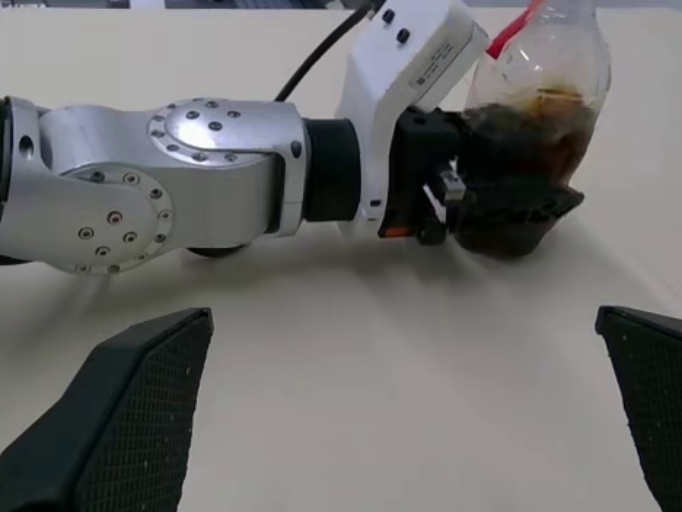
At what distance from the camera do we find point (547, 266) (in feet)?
1.060

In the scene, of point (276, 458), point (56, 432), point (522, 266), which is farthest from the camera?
point (522, 266)

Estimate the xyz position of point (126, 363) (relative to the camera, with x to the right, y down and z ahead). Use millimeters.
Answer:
(-27, 14, 73)

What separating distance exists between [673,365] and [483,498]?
157 mm

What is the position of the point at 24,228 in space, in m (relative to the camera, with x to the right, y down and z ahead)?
(-0.118, -0.010, 0.215)

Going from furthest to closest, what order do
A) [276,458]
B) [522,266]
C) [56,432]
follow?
[522,266], [276,458], [56,432]

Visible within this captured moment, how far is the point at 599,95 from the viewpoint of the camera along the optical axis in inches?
10.62

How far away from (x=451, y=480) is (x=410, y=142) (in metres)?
0.141

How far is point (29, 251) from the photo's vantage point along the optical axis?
0.223 m

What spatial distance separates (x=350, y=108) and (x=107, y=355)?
0.209m

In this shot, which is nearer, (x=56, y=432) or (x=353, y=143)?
(x=56, y=432)

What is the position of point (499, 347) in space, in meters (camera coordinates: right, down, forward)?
(0.077, 0.045, 0.275)

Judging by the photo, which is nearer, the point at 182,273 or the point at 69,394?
the point at 69,394

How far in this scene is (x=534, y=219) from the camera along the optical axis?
293mm

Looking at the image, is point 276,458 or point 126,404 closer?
point 126,404

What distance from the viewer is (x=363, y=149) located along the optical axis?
0.839 ft

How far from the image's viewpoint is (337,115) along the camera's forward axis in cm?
28.2

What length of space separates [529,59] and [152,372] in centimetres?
23.7

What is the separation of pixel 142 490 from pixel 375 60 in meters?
0.210

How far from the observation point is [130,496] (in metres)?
0.068

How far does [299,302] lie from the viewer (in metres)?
0.286

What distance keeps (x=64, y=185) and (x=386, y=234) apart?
0.146 m

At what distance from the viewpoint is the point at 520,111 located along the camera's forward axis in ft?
0.863
